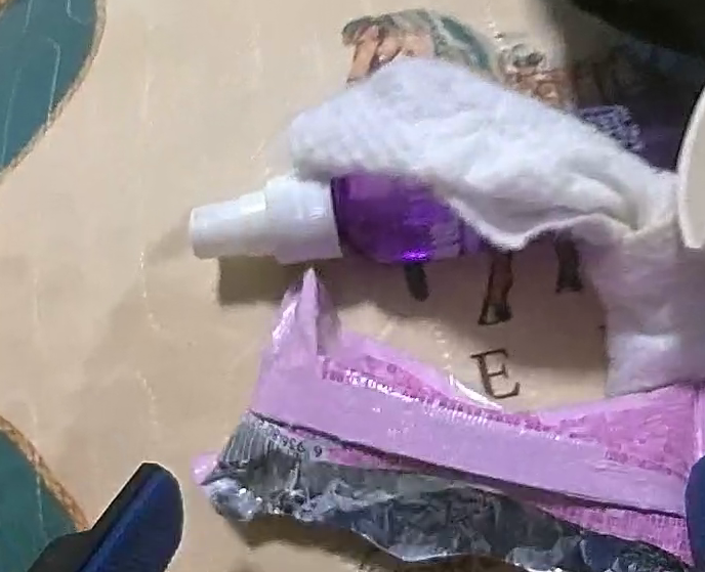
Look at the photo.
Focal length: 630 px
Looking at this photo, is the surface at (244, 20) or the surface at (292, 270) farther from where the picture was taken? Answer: surface at (244, 20)
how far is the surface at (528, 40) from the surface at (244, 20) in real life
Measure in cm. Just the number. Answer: 9.3
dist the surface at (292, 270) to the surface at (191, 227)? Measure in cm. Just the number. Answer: 2.9
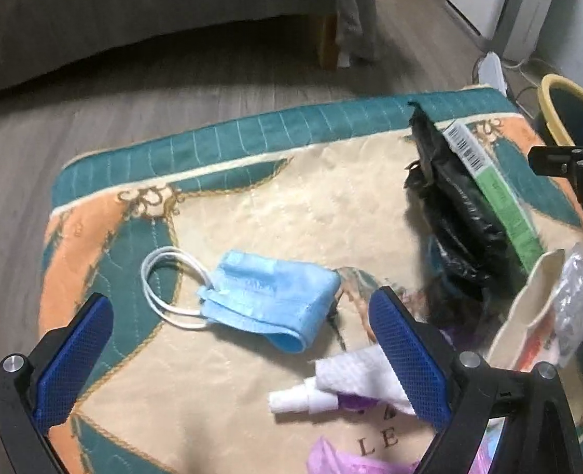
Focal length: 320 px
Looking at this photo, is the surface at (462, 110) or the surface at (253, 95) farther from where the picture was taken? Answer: surface at (253, 95)
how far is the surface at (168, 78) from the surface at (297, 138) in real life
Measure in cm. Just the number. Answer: 56.6
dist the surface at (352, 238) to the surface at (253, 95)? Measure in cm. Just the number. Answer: 50.2
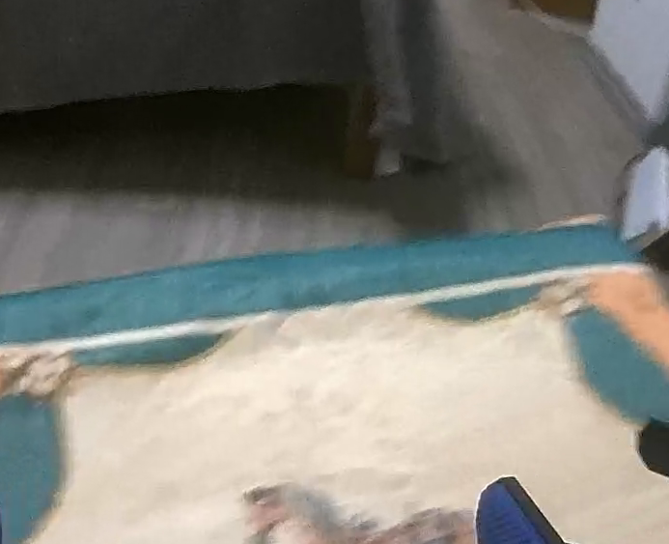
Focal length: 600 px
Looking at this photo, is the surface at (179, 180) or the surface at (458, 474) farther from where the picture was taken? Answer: surface at (179, 180)
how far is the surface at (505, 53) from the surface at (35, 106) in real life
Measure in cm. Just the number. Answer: 95.9
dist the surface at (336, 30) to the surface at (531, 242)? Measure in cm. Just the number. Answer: 39.9
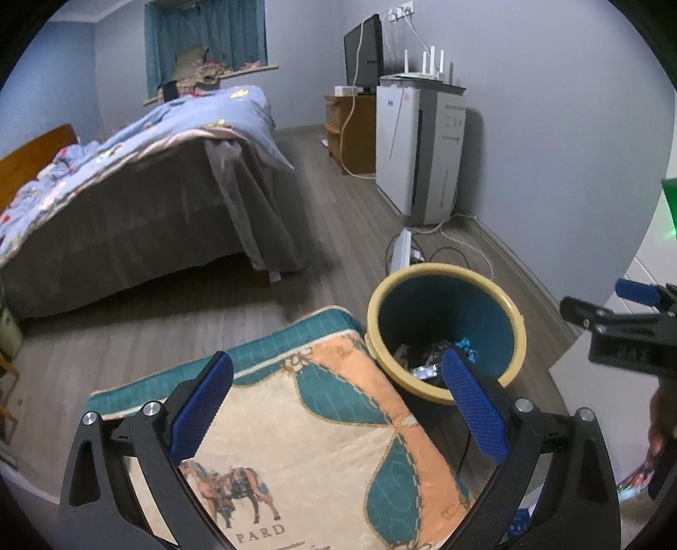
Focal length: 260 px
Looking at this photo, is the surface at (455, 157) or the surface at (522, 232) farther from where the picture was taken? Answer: surface at (455, 157)
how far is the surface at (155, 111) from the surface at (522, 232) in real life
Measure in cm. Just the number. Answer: 214.3
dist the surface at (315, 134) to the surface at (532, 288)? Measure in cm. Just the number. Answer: 252.4
